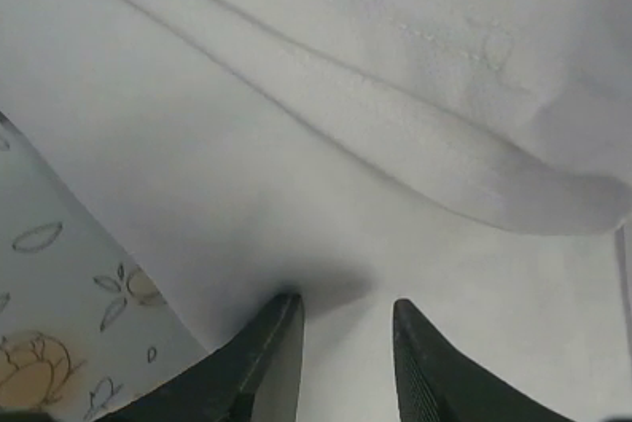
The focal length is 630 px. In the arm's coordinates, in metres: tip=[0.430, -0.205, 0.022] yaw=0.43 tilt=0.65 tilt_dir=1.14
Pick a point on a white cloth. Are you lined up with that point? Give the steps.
White cloth: pixel (495, 29)
Spot straight below the gripper: (325, 293)
Offset right in the image ≈ 0.045 m
Offset up in the image ≈ 0.060 m
Image right, in the arm's axes = (cos(yaw), sin(yaw)) = (cos(0.43), sin(0.43)) = (0.909, 0.417)
Image up, in the arm's axes = (-sin(yaw), cos(yaw)) = (-0.417, 0.909)
Move = offset right × image right + offset up × image up = 0.045 × (0.909, 0.417) + 0.060 × (-0.417, 0.909) = (0.016, 0.073) m
Goal = tip + move = (0.430, -0.205) + (0.016, 0.073) = (0.446, -0.132) m
Distance to move = √(0.016² + 0.073²) = 0.075 m
Lined up (within 0.02 m)? 0.075 ≥ 0.02, so no
